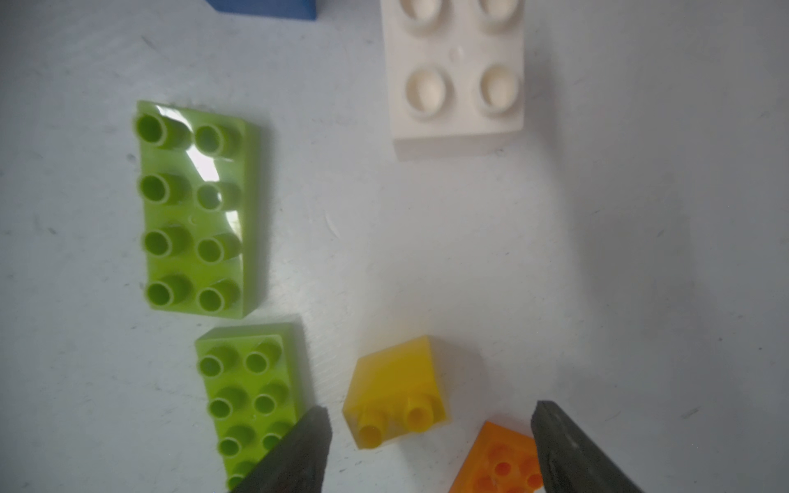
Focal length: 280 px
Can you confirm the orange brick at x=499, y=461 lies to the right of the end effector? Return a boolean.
True
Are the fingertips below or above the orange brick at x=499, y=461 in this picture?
In the picture, the fingertips are above the orange brick at x=499, y=461.
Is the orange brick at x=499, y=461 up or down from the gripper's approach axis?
Shift down.
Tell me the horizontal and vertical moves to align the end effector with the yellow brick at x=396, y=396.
It needs 0.7 cm left and 0.9 cm up.
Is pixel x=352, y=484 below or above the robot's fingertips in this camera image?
In the camera image, pixel x=352, y=484 is below the robot's fingertips.
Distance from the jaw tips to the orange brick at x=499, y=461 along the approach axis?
0.6 cm more.
